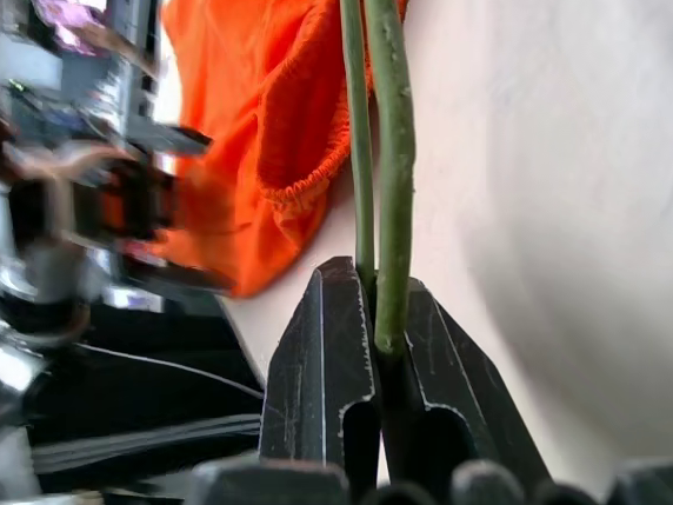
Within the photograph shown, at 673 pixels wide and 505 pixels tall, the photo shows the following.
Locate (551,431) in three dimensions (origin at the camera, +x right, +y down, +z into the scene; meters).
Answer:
(0.048, 0.040, 0.105)

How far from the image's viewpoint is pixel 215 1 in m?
0.294

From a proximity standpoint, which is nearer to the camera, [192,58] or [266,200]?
[266,200]

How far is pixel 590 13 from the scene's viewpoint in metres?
0.103

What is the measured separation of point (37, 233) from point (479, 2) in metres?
0.245

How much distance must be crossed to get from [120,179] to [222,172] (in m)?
0.059

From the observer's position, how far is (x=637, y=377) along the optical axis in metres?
0.091

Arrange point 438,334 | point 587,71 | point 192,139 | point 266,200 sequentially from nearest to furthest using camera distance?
point 438,334 < point 587,71 < point 266,200 < point 192,139

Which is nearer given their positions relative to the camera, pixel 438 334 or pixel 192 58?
pixel 438 334

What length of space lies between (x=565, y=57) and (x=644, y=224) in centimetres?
4.4

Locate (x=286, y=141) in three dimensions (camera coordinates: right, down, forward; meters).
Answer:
(-0.021, -0.047, 0.196)

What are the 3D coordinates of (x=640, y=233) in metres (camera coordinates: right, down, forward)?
(0.060, -0.004, 0.092)

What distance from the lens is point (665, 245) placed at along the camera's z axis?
0.290 ft

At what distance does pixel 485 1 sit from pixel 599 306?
3.58 inches

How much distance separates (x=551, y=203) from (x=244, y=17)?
9.25 inches

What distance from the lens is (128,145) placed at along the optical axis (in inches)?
11.21

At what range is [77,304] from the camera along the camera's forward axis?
0.365 meters

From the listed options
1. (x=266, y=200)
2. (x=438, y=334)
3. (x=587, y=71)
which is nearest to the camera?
(x=438, y=334)

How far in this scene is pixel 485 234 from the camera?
126 mm

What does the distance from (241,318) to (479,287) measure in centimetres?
17.7

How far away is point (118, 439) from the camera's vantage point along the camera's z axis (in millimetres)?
787

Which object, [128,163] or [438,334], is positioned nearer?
[438,334]

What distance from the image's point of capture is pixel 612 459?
0.309 ft
